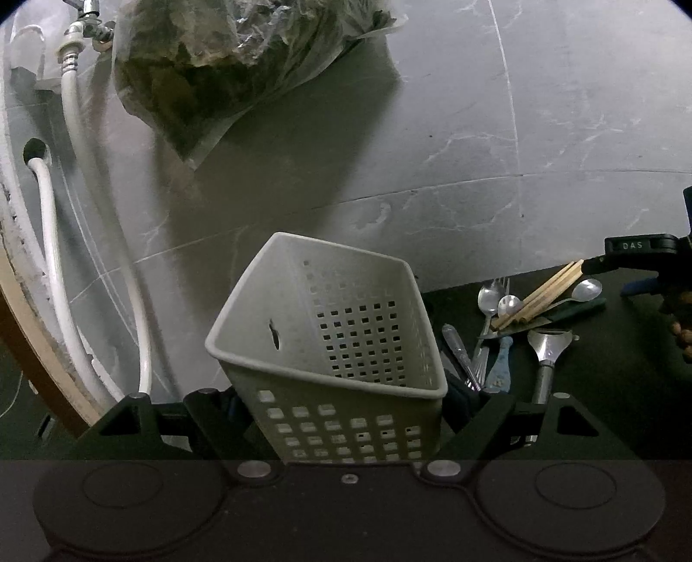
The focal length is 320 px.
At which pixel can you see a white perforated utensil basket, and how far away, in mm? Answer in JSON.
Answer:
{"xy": [333, 329], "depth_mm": 207}

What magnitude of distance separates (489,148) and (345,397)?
1.159 feet

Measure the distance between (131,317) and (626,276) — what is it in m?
0.755

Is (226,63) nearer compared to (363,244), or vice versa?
(226,63)

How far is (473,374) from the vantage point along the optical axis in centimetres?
27.4

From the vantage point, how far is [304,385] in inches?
4.01

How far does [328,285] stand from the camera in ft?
0.660

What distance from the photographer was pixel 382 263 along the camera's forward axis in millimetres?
198

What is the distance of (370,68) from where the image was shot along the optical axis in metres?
0.286

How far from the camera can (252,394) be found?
4.18 inches

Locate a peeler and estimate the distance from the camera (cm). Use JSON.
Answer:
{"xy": [547, 350], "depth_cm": 26.5}

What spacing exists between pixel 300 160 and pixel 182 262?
20.4cm

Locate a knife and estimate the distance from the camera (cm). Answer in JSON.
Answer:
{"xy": [567, 314], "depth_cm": 30.8}

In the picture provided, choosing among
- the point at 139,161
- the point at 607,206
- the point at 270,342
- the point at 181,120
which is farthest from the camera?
the point at 607,206

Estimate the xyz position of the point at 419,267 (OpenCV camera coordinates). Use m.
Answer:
(0.090, -0.036, 0.406)

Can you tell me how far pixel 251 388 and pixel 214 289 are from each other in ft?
1.117

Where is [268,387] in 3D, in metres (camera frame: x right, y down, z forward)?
(-0.027, 0.031, 0.104)

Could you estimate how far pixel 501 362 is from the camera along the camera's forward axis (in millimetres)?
272

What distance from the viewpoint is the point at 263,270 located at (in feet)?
0.520

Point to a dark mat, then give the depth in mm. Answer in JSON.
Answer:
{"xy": [606, 368], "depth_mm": 234}
